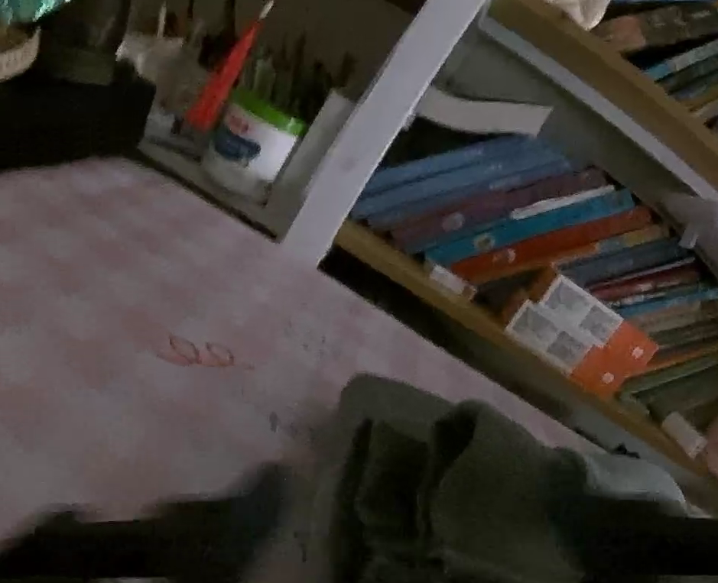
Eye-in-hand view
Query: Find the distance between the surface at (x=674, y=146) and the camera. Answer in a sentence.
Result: Measured from the camera, the surface at (x=674, y=146) is 0.551 m away.
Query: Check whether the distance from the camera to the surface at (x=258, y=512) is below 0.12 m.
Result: yep
